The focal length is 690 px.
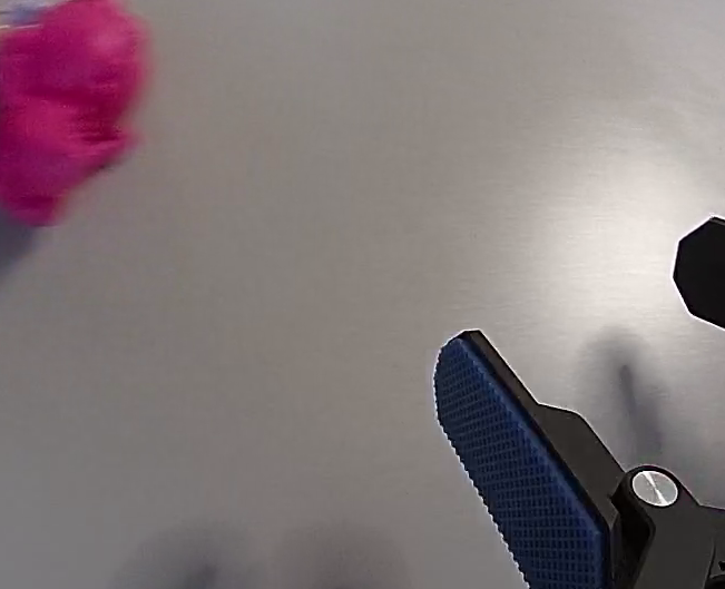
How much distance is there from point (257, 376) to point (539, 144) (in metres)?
0.121

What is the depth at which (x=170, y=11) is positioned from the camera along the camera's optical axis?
0.213 metres

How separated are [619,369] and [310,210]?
0.099 m

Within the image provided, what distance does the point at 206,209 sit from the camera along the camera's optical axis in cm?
17.8

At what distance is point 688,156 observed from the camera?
235 mm

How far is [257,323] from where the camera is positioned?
167 millimetres

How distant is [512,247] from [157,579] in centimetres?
12.8

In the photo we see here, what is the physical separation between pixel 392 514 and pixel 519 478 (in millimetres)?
67

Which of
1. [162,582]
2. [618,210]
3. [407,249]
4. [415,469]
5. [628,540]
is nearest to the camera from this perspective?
[628,540]

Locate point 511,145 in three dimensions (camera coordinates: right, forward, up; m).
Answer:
(0.049, 0.215, 0.045)

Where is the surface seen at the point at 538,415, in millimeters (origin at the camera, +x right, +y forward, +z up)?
(25, 94, -17)

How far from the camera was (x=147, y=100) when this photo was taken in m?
0.192

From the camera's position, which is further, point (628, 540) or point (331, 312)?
point (331, 312)

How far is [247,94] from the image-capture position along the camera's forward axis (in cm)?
20.1

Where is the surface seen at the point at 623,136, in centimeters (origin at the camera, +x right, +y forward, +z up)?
(9.6, 23.1, 5.1)

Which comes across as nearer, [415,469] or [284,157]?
[415,469]

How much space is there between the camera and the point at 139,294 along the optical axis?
16.3 centimetres

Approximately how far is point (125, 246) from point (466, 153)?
0.106 metres

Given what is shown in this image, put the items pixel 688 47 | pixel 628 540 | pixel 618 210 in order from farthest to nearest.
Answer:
pixel 688 47 → pixel 618 210 → pixel 628 540

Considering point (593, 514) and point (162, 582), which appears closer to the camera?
point (593, 514)

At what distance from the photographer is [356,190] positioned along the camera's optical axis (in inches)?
7.60

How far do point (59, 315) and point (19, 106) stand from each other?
0.052 m

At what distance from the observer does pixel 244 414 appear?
0.156m
